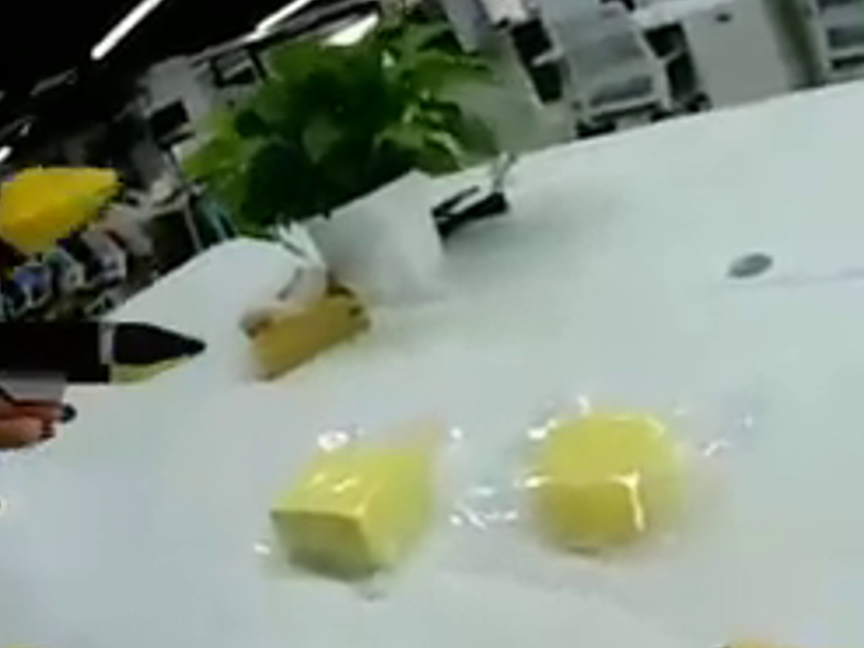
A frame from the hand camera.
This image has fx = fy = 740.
the depth move for the plant to reach the square block at column 355, row 506, relative to the camera, is closer
In image terms, the vertical direction the plant must move to reach the square block at column 355, row 506 is down.
